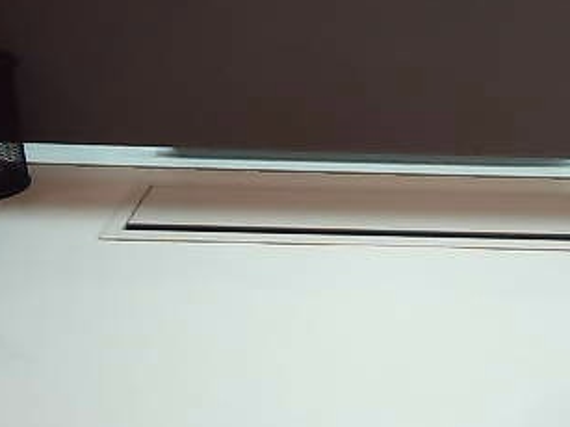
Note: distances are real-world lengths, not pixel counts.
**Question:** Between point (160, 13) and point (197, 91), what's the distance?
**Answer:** 2.5 in

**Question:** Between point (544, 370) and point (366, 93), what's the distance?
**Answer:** 12.6 in

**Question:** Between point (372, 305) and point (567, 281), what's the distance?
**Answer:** 5.3 in

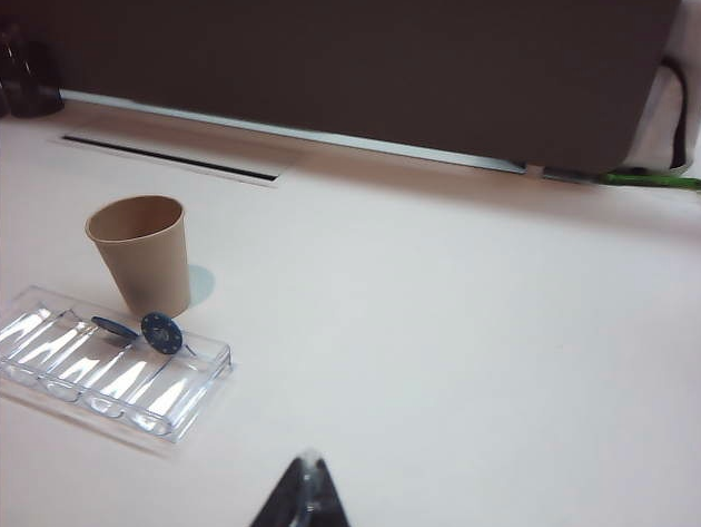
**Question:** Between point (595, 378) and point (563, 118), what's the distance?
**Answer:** 13.5 in

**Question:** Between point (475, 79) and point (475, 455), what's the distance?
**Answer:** 17.8 in

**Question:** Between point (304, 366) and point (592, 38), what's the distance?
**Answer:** 18.3 in

